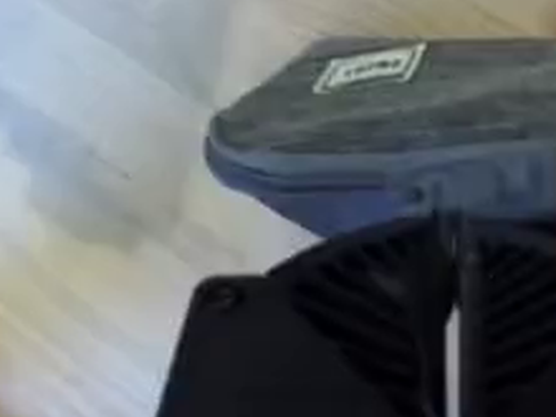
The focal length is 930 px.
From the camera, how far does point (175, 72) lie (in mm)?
403

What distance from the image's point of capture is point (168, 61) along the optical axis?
0.405 m

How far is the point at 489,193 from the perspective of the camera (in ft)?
0.785

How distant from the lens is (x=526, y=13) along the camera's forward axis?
1.051 feet

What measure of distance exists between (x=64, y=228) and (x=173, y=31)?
0.353ft

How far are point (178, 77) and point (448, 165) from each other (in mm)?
186

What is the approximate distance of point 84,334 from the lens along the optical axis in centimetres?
44.7

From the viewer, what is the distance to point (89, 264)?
0.440 metres

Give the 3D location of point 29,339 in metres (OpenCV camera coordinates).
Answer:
(-0.113, 0.061, 0.465)

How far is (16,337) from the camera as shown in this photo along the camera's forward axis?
18.44 inches

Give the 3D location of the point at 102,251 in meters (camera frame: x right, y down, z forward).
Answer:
(-0.076, 0.019, 0.436)

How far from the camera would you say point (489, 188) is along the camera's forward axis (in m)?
0.239

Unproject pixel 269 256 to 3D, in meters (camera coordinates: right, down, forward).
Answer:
(-0.002, 0.020, 0.391)

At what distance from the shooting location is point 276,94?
0.318 meters
